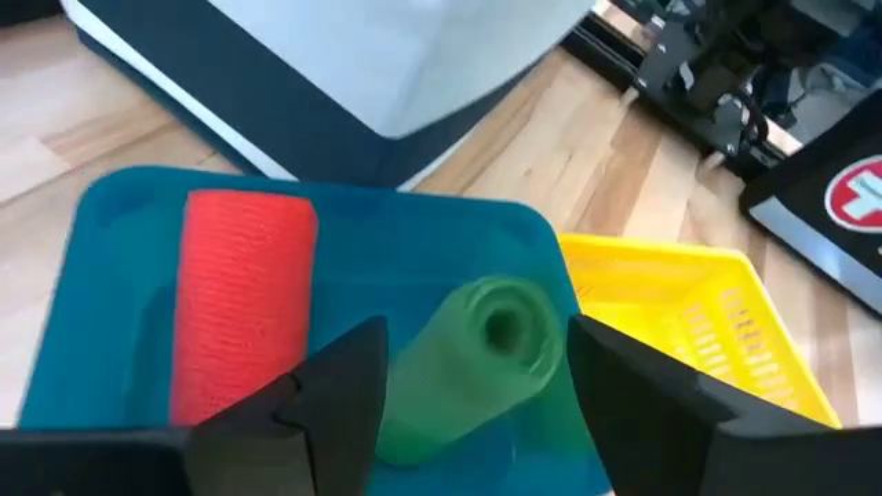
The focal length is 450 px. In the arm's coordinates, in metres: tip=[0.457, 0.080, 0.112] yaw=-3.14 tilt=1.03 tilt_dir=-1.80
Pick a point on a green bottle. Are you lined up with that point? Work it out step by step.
Green bottle: pixel (481, 350)
Spot straight below the gripper: (457, 358)
Gap right in the picture ≈ 0.005 m
Gap up in the picture ≈ 0.001 m
Picture right, in the arm's axes = (cos(yaw), sin(yaw)) = (cos(-3.14), sin(-3.14)) = (-1.000, -0.002)
Picture up, in the arm's axes = (-sin(yaw), cos(yaw)) = (0.002, -1.000)
Move = gap right × picture right + gap up × picture up = 0.005 × (-1.000, -0.002) + 0.001 × (0.002, -1.000) = (-0.005, -0.001) m
Goal = tip + move = (0.457, 0.080) + (-0.005, -0.001) = (0.452, 0.079) m
Distance to move = √((-0.005)² + (-0.001)²) = 0.005 m
Lined up (within 0.02 m)? 0.005 < 0.02, so yes
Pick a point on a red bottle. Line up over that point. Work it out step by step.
Red bottle: pixel (243, 303)
Spot straight below the gripper: (457, 358)
Gap right in the picture ≈ -0.061 m
Gap up in the picture ≈ 0.023 m
Picture right, in the arm's axes = (cos(yaw), sin(yaw)) = (cos(-3.14), sin(-3.14)) = (-1.000, -0.002)
Picture up, in the arm's axes = (-sin(yaw), cos(yaw)) = (0.002, -1.000)
Move = gap right × picture right + gap up × picture up = -0.061 × (-1.000, -0.002) + 0.023 × (0.002, -1.000) = (0.061, -0.023) m
Goal = tip + move = (0.457, 0.080) + (0.061, -0.023) = (0.518, 0.057) m
Distance to move = √(0.061² + (-0.023)²) = 0.065 m
Lined up already (within 0.02 m)? 0.065 ≥ 0.02, so no
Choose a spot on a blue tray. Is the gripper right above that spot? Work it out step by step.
Blue tray: pixel (124, 236)
Spot straight below the gripper: (457, 358)
Gap right in the picture ≈ -0.110 m
Gap up in the picture ≈ 0.052 m
Picture right, in the arm's axes = (cos(yaw), sin(yaw)) = (cos(-3.14), sin(-3.14)) = (-1.000, -0.002)
Picture up, in the arm's axes = (-sin(yaw), cos(yaw)) = (0.002, -1.000)
Move = gap right × picture right + gap up × picture up = -0.110 × (-1.000, -0.002) + 0.052 × (0.002, -1.000) = (0.110, -0.052) m
Goal = tip + move = (0.457, 0.080) + (0.110, -0.052) = (0.567, 0.028) m
Distance to move = √(0.110² + (-0.052)²) = 0.122 m
Lined up (within 0.02 m)? 0.122 ≥ 0.02, so no
